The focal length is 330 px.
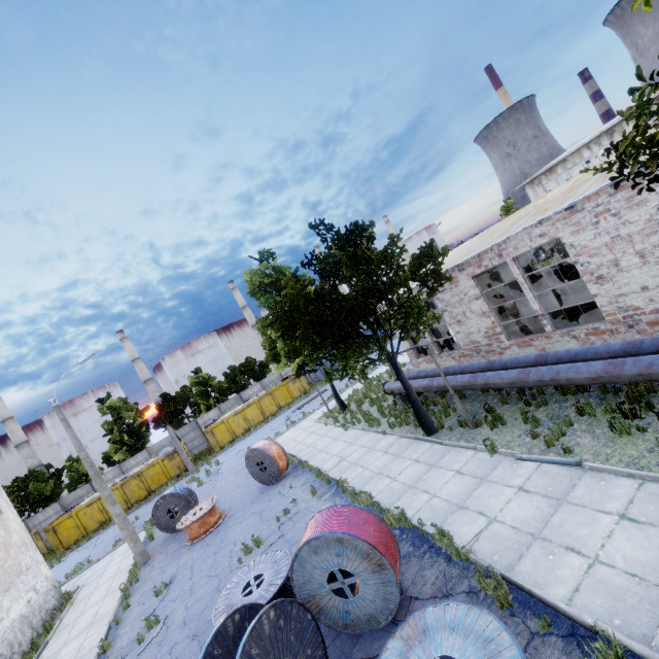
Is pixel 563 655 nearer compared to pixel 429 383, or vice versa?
pixel 563 655

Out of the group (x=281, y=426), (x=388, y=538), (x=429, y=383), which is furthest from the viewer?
(x=281, y=426)

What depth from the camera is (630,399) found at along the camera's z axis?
810 cm

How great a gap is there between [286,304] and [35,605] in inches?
693

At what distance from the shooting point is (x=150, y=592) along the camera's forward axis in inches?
487

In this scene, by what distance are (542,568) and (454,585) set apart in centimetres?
158

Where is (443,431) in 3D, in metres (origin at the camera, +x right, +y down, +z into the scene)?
(4.15, 3.74, 12.02)

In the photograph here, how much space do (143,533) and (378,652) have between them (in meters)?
20.3

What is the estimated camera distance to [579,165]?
3531cm

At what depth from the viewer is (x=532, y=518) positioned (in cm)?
664

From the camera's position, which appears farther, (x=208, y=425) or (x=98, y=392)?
(x=98, y=392)

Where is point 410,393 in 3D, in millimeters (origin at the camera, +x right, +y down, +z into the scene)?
(3005, 2393, 12250)

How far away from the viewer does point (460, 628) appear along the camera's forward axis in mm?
4531

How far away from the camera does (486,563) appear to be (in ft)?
20.0

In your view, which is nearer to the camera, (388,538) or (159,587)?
(388,538)

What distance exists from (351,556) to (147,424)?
40.7 m

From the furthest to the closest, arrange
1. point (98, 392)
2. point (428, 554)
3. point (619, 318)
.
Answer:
point (98, 392)
point (619, 318)
point (428, 554)

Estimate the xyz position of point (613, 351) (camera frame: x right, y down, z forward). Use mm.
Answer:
(7379, 576, 8570)

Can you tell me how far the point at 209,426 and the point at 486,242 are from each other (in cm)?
3263

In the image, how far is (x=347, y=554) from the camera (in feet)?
20.0

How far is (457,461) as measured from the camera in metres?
9.82

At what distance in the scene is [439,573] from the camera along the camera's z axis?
21.7ft

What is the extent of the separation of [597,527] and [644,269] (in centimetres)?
733
